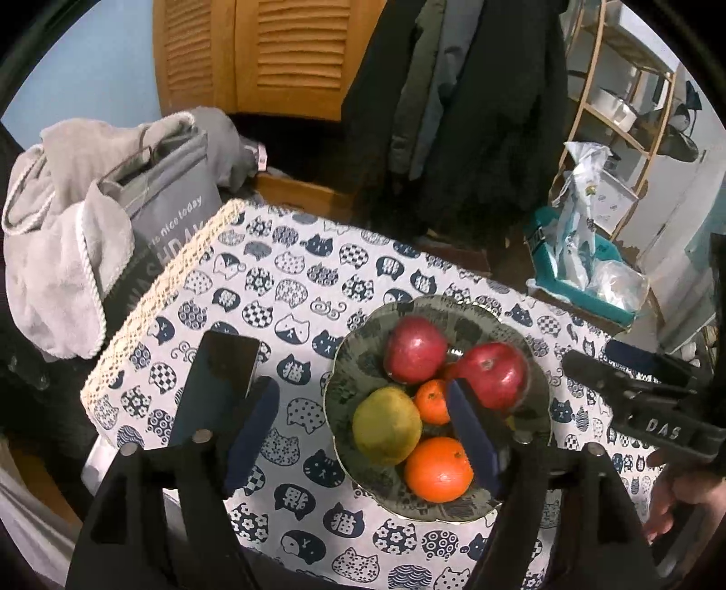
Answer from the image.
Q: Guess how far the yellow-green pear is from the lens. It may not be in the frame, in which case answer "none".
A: About 21.4 cm.
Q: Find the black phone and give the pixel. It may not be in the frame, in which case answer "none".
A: (218, 386)
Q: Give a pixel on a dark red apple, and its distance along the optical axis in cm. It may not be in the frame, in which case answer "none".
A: (492, 375), 19.8 cm
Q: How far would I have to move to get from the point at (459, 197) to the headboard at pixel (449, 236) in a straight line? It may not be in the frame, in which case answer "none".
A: none
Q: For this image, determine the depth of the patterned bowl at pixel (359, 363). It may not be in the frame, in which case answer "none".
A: About 31.4 cm.
